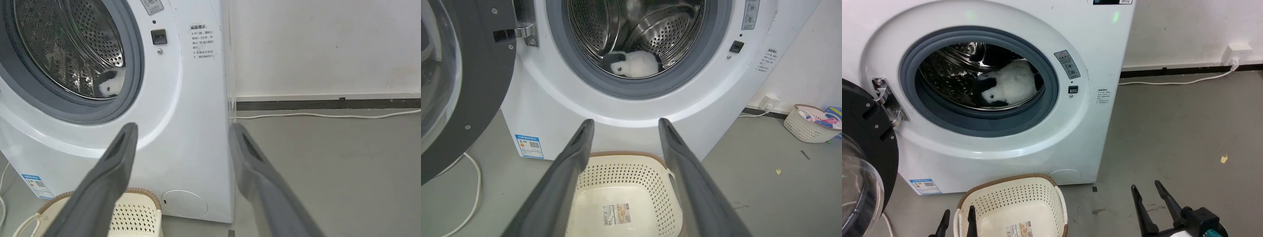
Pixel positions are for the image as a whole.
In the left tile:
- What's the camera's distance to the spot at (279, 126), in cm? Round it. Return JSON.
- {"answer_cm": 90}
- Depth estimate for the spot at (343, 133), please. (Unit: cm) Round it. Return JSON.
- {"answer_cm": 83}
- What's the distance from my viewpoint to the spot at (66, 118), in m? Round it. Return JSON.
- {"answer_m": 0.45}
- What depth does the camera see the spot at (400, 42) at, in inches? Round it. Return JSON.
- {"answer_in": 31}
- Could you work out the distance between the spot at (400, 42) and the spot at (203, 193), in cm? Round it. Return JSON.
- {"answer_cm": 81}
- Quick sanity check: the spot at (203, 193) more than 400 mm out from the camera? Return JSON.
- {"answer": true}
